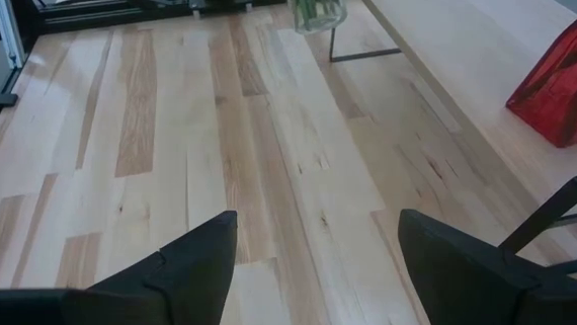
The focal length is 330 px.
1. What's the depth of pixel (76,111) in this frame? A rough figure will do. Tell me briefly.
Pixel (76,111) is at a depth of 486 mm.
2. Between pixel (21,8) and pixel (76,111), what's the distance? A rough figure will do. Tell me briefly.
Measured in 3D, the distance from pixel (21,8) to pixel (76,111) is 284 mm.
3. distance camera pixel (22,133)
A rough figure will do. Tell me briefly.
Pixel (22,133) sits 459 mm from the camera.
